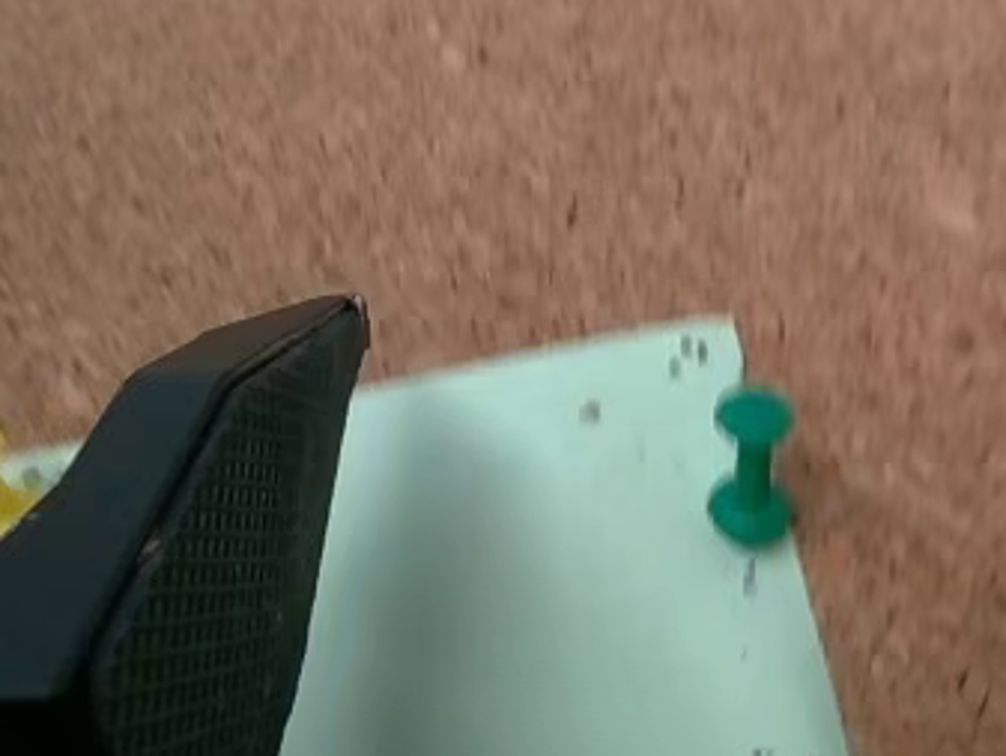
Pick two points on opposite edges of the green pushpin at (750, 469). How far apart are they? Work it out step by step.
Physical size ≈ 1.5 cm
Endpoints: (750, 386), (750, 551)
Apparent size = 551 - 386 = 165 px
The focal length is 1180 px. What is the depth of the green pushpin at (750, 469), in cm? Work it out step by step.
Depth = focal length * physical size / apparent size = 1180 * 1.5 / 165 = 10.7 cm
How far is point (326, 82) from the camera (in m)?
0.15
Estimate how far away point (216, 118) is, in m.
0.15
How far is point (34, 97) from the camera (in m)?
0.15
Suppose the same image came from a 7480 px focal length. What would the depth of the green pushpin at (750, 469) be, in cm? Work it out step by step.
Depth = focal length * physical size / apparent size = 7480 * 1.5 / 165 = 68.0 cm
